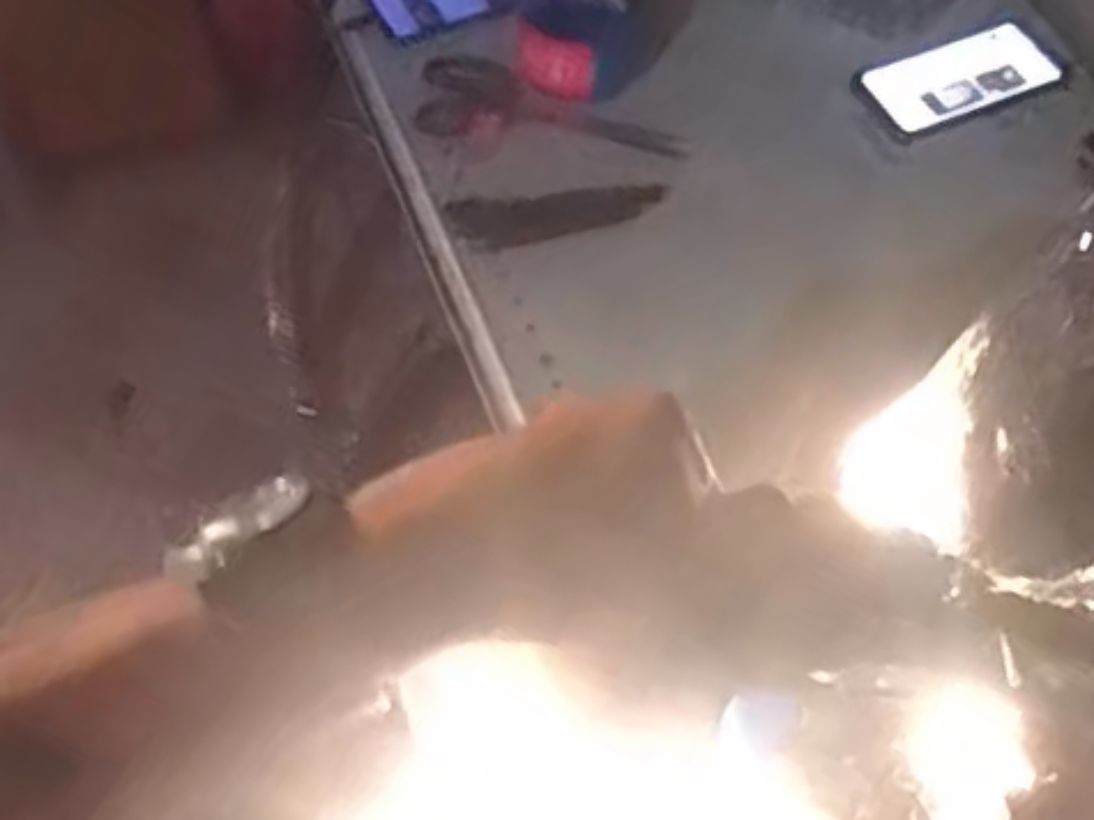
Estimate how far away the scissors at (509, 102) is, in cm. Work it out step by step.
Edge pixels: (415, 117), (681, 142)
Actual span parallel to the image plane ≈ 19.4 cm
Span in the image = √((681 - 415)² + (142 - 117)²) = 267 px
Focal length ≈ 1300 px
Depth = focal length × actual span / span in the image = 1300 × 19.4 / 267 = 94.5 cm
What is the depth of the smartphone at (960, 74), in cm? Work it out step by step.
Edge pixels: (869, 111), (1050, 49)
Actual span parallel to the image plane ≈ 14.7 cm
Span in the image = √((1050 - 869)² + (111 - 49)²) = 191 px
Depth = focal length × actual span / span in the image = 1300 × 14.7 / 191 = 100.1 cm
